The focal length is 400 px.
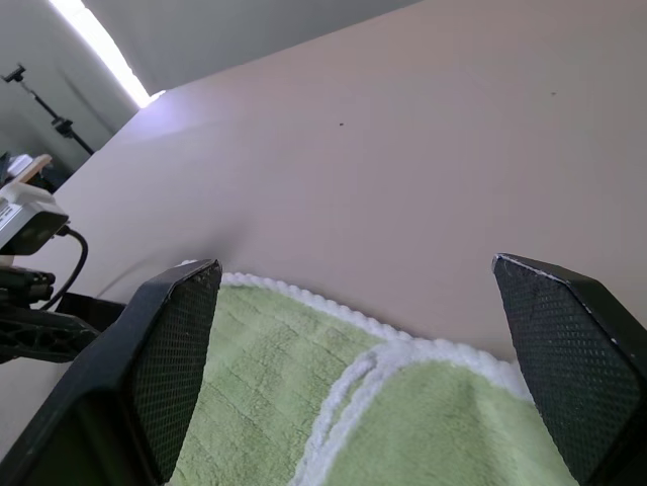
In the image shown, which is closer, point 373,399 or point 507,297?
point 507,297

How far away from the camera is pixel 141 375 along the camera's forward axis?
0.194 ft

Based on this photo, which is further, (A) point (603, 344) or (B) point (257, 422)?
(B) point (257, 422)

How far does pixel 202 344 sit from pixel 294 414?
103mm

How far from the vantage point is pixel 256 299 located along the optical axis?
0.792 feet

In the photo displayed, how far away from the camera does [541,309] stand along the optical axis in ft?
0.264

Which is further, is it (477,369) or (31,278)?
(31,278)

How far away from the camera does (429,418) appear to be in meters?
0.137

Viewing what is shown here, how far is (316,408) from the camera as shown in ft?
0.554

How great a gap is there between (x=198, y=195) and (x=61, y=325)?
0.193m

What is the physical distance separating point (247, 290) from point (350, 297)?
2.81 inches

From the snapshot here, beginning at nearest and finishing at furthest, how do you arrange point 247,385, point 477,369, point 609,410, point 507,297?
1. point 609,410
2. point 507,297
3. point 477,369
4. point 247,385

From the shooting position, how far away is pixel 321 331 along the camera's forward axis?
200 mm

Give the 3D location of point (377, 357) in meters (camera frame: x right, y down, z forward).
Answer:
(0.025, 0.049, 0.171)

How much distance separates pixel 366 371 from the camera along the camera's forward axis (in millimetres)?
167

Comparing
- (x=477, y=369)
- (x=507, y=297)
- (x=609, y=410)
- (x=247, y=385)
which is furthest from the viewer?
(x=247, y=385)

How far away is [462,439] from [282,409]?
82mm

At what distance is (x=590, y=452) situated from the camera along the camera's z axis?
0.065 metres

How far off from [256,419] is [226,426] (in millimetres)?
17

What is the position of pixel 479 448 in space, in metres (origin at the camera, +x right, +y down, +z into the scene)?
(0.050, 0.064, 0.124)

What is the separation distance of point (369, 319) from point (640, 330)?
13.4 cm

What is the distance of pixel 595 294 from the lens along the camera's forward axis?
70 mm

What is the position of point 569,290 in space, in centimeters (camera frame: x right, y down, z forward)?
(4.5, 0.9, 7.2)
